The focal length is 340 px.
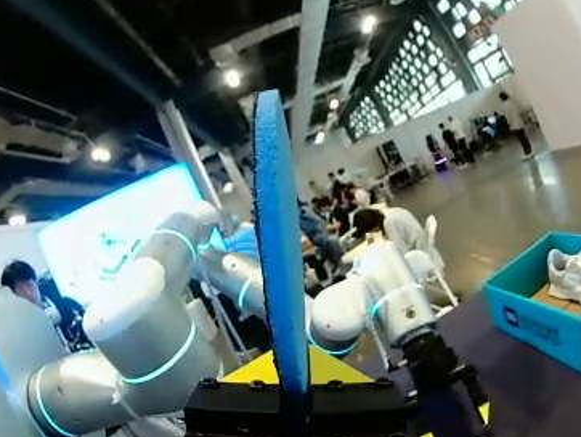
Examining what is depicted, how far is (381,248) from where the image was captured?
23.80 inches

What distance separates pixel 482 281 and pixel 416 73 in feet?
20.94

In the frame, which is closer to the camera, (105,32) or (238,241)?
(238,241)

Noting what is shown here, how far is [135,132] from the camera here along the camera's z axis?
6.29m

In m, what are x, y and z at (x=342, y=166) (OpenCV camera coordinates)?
(1.149, -1.154, 7.351)

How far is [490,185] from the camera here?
4907 millimetres

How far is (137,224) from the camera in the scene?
180.9 centimetres

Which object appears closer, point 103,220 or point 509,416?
point 509,416

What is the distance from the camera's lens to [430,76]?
7.04m

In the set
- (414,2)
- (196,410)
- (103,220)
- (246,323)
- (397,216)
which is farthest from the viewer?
(414,2)

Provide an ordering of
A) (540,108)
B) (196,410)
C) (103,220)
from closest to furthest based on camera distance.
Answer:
(196,410)
(103,220)
(540,108)

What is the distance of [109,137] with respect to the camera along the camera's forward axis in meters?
6.12

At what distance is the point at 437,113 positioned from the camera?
7.10 metres

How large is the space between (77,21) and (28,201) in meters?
3.77

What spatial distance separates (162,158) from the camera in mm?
6952

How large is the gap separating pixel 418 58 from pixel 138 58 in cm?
616.6

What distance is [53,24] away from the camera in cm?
315.5

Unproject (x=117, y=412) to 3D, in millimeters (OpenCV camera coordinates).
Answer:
(-219, 241, 334)

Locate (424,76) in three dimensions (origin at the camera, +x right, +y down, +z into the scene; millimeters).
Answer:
(3187, -3418, 7141)

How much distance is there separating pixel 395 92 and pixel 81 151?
23.623ft

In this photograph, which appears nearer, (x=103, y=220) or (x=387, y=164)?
(x=103, y=220)

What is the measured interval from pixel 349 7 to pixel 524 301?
7120 millimetres

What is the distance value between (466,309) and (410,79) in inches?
306.66
